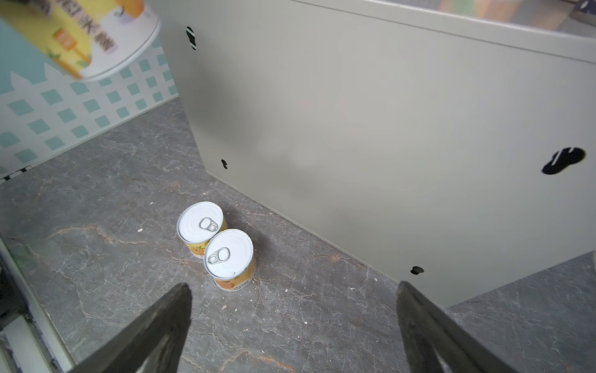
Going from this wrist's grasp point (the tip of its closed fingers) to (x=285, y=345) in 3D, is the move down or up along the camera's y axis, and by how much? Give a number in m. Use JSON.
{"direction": "down", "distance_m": 0.180}

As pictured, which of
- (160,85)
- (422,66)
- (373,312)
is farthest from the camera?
(160,85)

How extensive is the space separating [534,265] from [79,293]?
0.607 meters

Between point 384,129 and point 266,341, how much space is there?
31.7 cm

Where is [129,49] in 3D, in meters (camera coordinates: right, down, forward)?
(-0.108, -0.079, 0.138)

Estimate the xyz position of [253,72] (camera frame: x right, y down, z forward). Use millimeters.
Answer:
(-48, -118, 250)

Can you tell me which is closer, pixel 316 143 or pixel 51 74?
pixel 316 143

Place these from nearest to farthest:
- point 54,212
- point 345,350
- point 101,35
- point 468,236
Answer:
point 101,35 < point 468,236 < point 345,350 < point 54,212

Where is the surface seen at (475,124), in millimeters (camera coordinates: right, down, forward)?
(146, -40, 167)

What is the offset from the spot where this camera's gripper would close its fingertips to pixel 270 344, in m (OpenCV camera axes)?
(-0.032, 0.177, 0.211)

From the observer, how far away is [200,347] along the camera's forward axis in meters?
0.300

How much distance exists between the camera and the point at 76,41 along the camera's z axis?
12.3 centimetres

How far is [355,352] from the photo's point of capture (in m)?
0.304

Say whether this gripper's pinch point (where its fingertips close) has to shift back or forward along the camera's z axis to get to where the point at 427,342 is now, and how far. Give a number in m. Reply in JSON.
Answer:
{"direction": "back", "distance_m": 0.021}

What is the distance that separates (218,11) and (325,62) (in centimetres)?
13.2

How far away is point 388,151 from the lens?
0.221 m

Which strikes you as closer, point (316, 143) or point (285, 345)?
point (316, 143)

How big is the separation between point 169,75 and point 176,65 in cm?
52.5

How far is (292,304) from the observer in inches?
13.34

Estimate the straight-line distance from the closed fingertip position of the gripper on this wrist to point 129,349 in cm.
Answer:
5.8

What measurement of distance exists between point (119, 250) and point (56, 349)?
0.442 feet

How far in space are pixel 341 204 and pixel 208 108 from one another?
0.256 m

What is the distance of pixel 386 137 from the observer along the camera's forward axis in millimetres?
213

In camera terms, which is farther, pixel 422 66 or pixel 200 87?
pixel 200 87

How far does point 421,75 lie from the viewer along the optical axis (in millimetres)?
166

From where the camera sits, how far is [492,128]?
0.534 feet

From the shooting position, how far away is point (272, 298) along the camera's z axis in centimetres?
34.3
